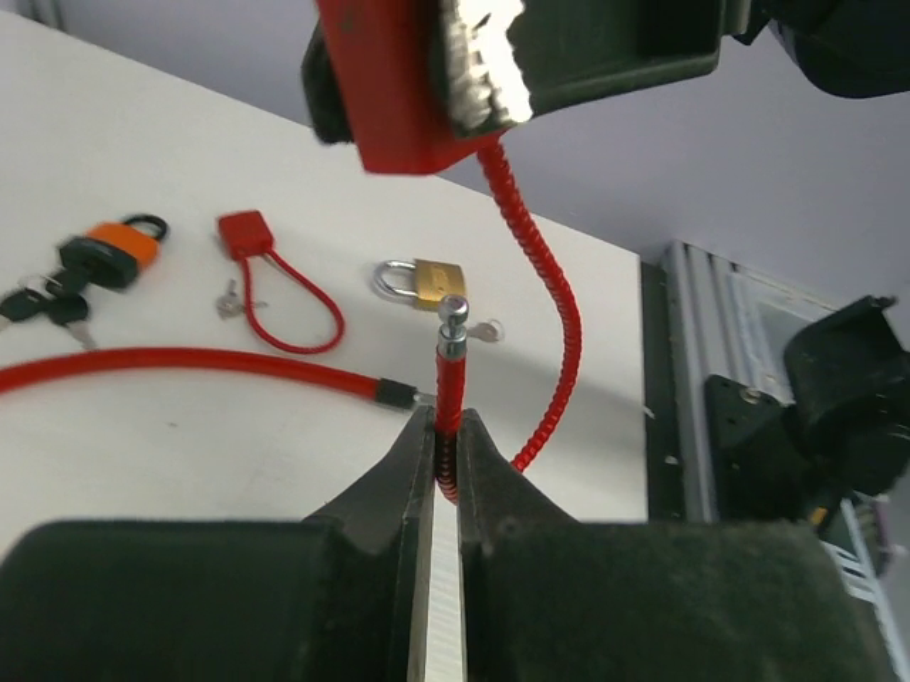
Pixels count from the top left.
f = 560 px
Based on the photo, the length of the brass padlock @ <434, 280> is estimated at 7 centimetres.
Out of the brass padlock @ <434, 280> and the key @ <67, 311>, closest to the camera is the key.
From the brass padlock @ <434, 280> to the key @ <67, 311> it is 24 centimetres.
